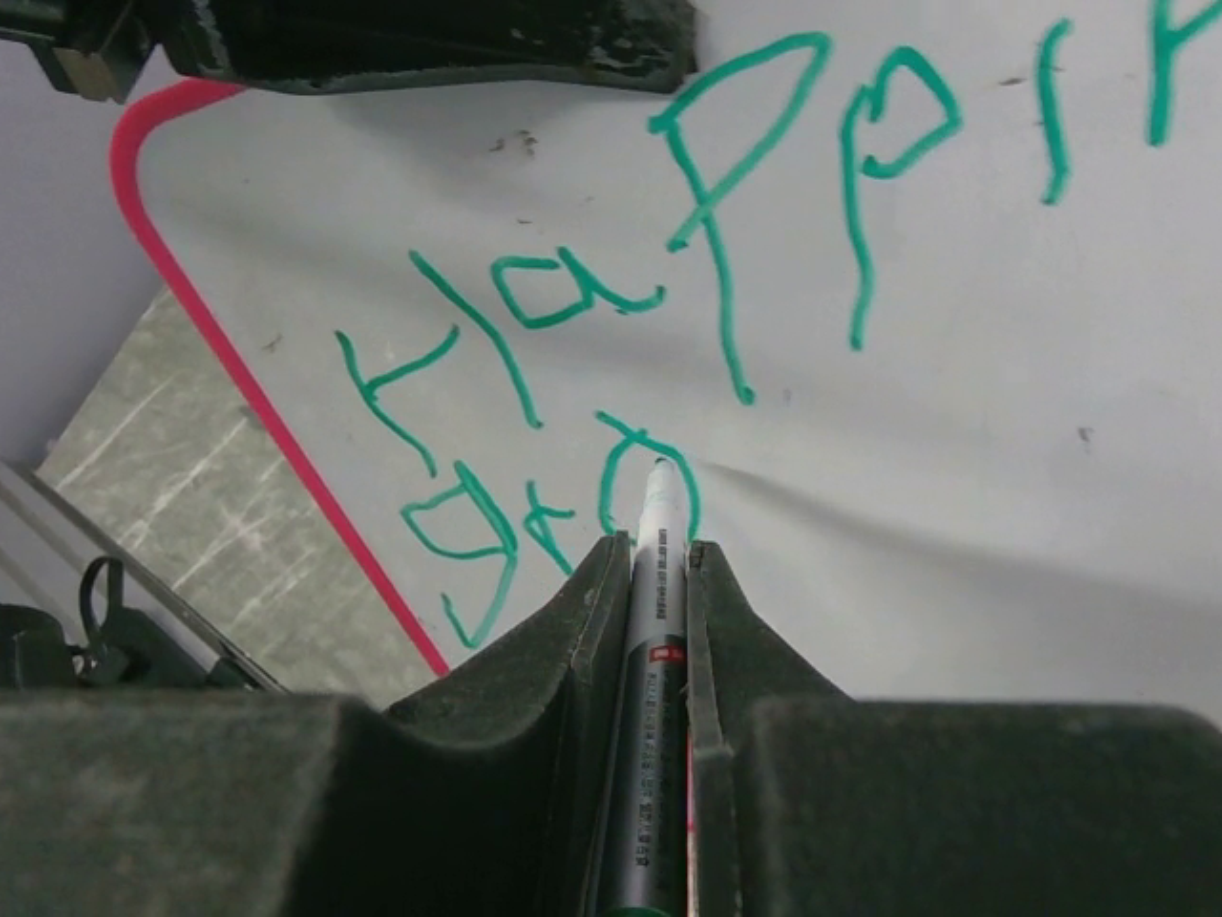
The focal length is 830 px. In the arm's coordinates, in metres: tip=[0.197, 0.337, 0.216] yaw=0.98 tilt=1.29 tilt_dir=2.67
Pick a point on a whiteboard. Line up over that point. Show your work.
Whiteboard: pixel (1012, 277)
Going straight down, the gripper lands at: (661, 559)
Error right in the image ≈ 0.067 m
Error up in the image ≈ 0.060 m
Image right, in the arm's axes = (cos(yaw), sin(yaw)) = (cos(0.98), sin(0.98)) = (0.557, 0.830)
Image up, in the arm's axes = (-sin(yaw), cos(yaw)) = (-0.830, 0.557)
Move = error right × image right + error up × image up = 0.067 × (0.557, 0.830) + 0.060 × (-0.830, 0.557) = (-0.012, 0.089) m
Target = tip + move = (0.197, 0.337) + (-0.012, 0.089) = (0.185, 0.426) m
Distance to move = √((-0.012)² + 0.089²) = 0.090 m
Lined up before the move (within 0.02 m)? 0.090 ≥ 0.02, so no
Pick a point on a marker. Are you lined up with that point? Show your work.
Marker: pixel (640, 868)
Going straight down, the gripper lands at: (661, 559)
Error right in the image ≈ 0.020 m (measured in the arm's xy plane; from this camera angle, the point appears left of the landing spot)
Error up in the image ≈ -0.047 m
Image right, in the arm's axes = (cos(yaw), sin(yaw)) = (cos(0.98), sin(0.98)) = (0.557, 0.830)
Image up, in the arm's axes = (-sin(yaw), cos(yaw)) = (-0.830, 0.557)
Move = error right × image right + error up × image up = 0.020 × (0.557, 0.830) + (-0.047) × (-0.830, 0.557) = (0.050, -0.010) m
Target = tip + move = (0.197, 0.337) + (0.050, -0.010) = (0.247, 0.327) m
Distance to move = √(0.050² + (-0.010)²) = 0.051 m
Lined up (within 0.02 m)? 0.051 ≥ 0.02, so no
